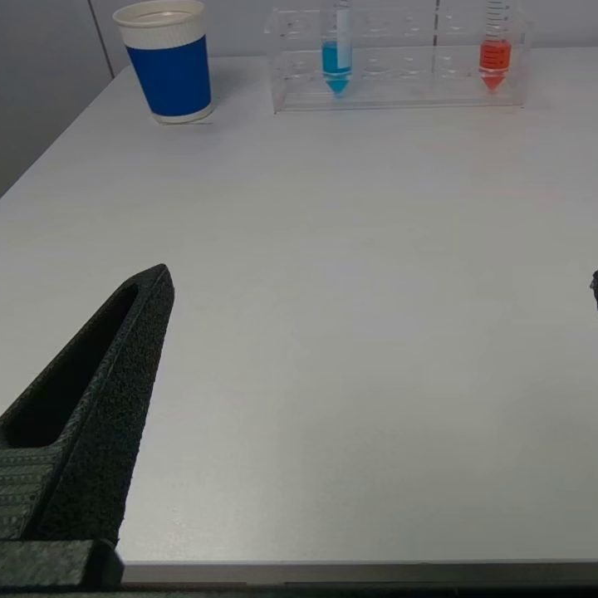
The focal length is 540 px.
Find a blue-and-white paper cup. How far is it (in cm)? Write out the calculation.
Pixel: (177, 56)
Opposite edges: (133, 64), (207, 58)
Size in the image = sqrt((207 - 133)^2 + (64 - 58)^2) = 74 px
Physical size ≈ 6.3 cm
Depth = focal length * physical size / size in the image = 540 * 6.3 / 74 = 46.0 cm
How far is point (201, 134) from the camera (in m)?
0.490
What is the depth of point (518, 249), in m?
0.344
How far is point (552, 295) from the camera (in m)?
0.310
